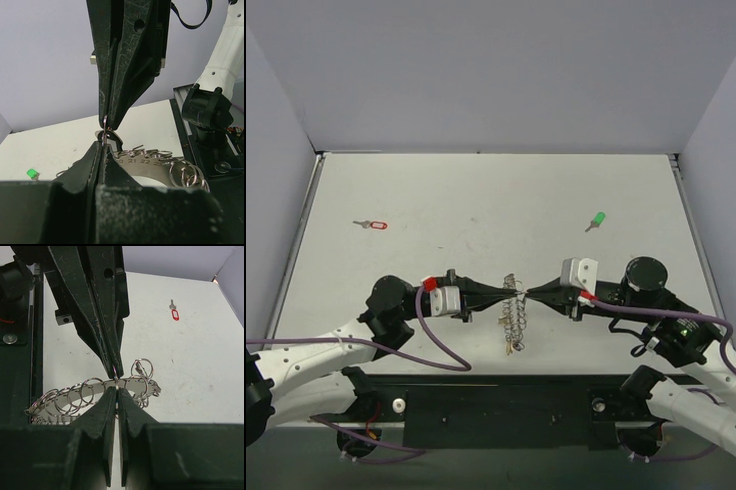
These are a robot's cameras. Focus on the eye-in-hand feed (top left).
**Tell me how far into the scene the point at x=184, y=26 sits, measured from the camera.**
about 62.0 cm

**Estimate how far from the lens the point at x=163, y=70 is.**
about 70.9 cm

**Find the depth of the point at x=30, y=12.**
about 61.1 cm

